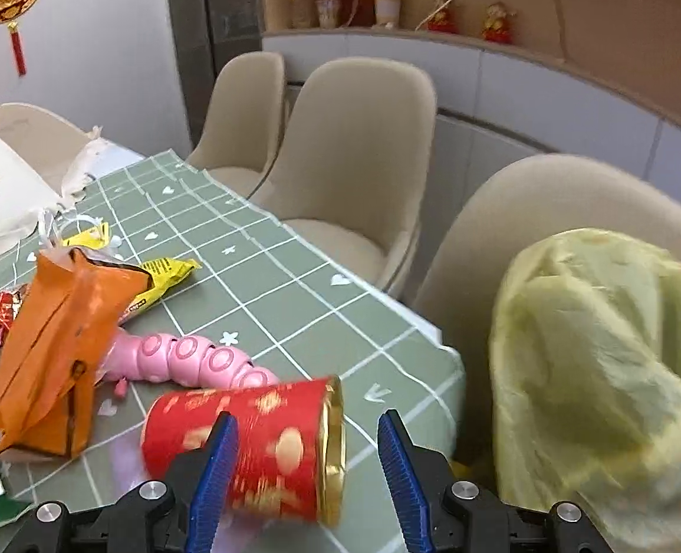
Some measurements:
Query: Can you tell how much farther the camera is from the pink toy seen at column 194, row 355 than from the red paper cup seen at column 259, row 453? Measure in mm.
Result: approx. 82 mm
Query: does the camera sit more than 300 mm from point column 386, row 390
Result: no
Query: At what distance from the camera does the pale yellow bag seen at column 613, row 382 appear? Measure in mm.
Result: approx. 122 mm
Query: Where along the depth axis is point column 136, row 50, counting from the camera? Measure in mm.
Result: approx. 1455 mm
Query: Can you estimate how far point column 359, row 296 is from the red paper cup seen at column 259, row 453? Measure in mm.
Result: approx. 172 mm
